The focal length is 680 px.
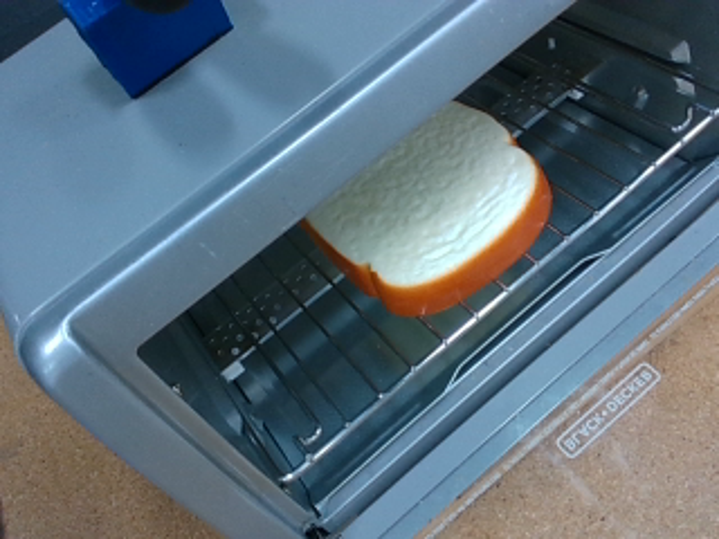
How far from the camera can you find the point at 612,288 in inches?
13.87

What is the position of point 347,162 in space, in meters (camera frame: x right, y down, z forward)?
(-0.008, -0.037, 0.238)

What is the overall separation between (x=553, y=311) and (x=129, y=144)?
0.695 ft

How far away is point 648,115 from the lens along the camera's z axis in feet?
1.244

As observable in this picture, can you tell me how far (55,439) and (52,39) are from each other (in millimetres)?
319

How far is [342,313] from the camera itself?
1.282 feet

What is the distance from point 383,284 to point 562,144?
0.561 ft

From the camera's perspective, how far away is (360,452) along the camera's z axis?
0.337 m

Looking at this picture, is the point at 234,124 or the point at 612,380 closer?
the point at 234,124

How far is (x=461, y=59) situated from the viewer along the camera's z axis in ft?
0.795

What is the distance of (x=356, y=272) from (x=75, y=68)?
0.149 m

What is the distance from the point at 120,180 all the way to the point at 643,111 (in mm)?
282

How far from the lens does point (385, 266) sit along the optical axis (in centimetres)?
30.2

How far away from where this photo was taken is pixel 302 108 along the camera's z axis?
23.3 centimetres

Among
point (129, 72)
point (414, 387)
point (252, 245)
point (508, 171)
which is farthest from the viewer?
point (414, 387)

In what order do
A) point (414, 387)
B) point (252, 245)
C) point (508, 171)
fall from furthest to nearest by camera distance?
point (414, 387)
point (508, 171)
point (252, 245)

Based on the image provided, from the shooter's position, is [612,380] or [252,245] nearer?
[252,245]

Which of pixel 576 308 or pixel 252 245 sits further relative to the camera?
pixel 576 308

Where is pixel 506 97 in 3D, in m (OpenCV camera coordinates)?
(0.084, -0.106, 0.430)

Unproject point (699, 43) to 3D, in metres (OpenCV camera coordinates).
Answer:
(0.155, -0.106, 0.326)

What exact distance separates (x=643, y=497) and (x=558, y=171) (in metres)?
0.182

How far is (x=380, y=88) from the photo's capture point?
0.768 ft

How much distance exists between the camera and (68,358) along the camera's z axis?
0.702 ft
